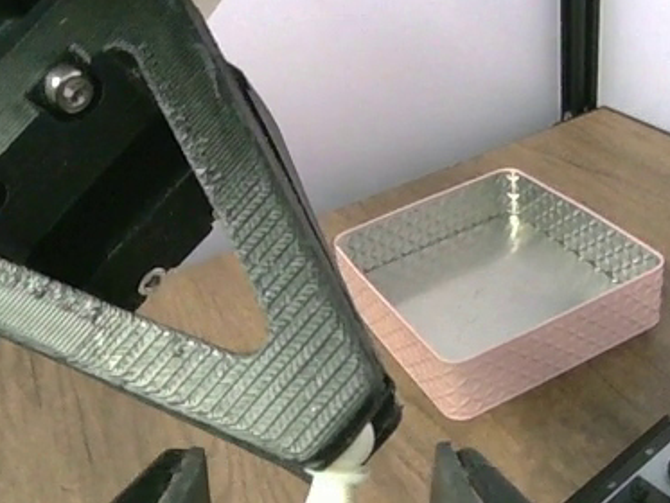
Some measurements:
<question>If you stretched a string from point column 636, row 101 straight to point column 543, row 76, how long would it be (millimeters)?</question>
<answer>105 millimeters</answer>
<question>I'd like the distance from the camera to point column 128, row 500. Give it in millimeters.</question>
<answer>76 millimeters</answer>
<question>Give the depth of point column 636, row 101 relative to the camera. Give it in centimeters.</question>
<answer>75.5 centimeters</answer>
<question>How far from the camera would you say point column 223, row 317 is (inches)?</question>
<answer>22.5 inches</answer>
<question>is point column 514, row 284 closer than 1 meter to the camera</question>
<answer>yep</answer>
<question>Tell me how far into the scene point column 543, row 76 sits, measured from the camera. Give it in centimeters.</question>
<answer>80.2 centimeters</answer>
